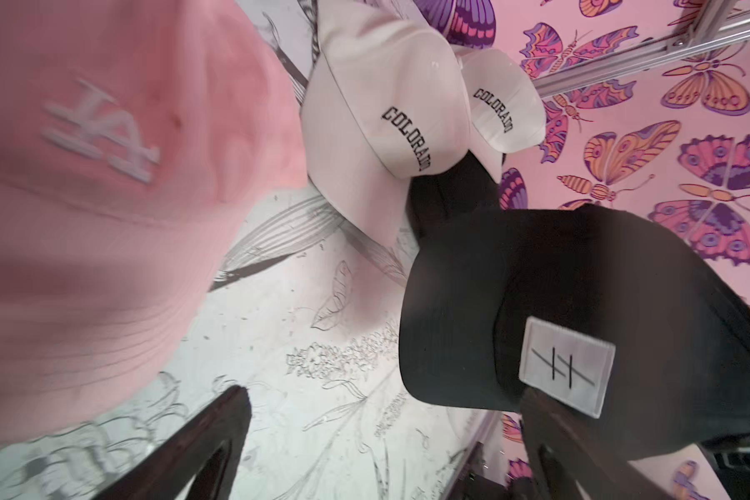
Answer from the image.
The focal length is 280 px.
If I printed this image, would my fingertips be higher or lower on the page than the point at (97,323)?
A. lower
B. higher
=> A
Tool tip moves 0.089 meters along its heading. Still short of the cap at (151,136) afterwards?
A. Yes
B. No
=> B
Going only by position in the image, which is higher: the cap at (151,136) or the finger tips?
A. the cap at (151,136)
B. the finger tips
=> A
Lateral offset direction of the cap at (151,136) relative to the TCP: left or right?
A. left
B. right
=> A
